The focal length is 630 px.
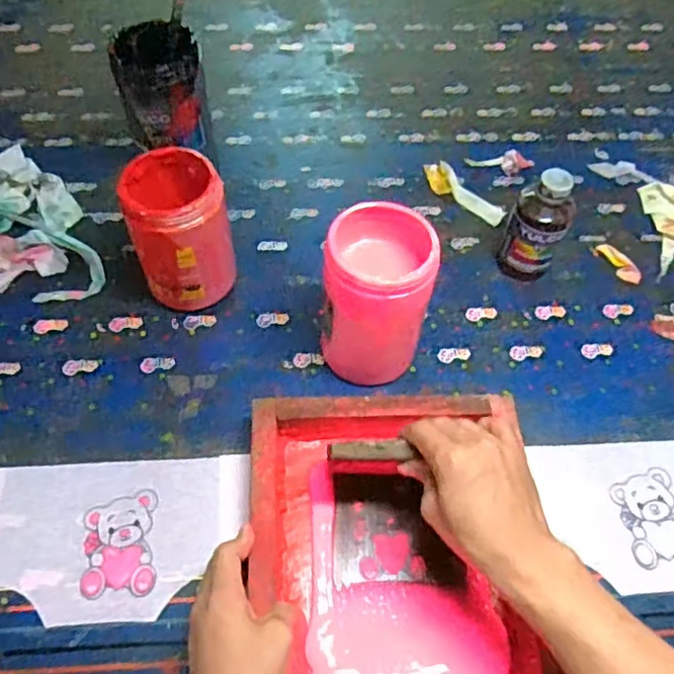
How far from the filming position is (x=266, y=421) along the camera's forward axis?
1.813 feet

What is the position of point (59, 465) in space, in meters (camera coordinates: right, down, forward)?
(-0.254, 0.117, 0.573)

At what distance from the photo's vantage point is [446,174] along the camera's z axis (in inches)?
30.71

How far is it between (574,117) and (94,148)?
633 mm

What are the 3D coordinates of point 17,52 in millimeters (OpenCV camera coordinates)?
(-452, -404, 888)

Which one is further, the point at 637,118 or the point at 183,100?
the point at 637,118

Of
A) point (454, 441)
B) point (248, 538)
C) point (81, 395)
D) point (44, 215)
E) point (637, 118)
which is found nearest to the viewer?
point (454, 441)

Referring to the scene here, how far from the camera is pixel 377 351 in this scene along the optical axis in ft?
1.821

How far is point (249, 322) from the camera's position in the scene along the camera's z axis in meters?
0.665

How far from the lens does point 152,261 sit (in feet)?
1.975

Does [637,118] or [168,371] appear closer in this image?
[168,371]

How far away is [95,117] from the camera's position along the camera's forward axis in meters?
0.813

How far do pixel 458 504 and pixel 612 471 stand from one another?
0.801 ft

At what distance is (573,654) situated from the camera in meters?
0.385

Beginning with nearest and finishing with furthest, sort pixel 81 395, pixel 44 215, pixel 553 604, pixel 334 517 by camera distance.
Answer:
pixel 553 604, pixel 334 517, pixel 81 395, pixel 44 215

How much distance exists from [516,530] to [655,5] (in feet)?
3.133

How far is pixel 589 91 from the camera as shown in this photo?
34.35 inches

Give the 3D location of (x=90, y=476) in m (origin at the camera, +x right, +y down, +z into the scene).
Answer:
(-0.224, 0.127, 0.570)

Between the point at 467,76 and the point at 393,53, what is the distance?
114 mm

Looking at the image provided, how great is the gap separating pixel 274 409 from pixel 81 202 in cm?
38.6

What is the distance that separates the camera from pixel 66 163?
2.529ft

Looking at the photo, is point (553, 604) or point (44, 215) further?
point (44, 215)

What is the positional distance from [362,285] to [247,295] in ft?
0.720
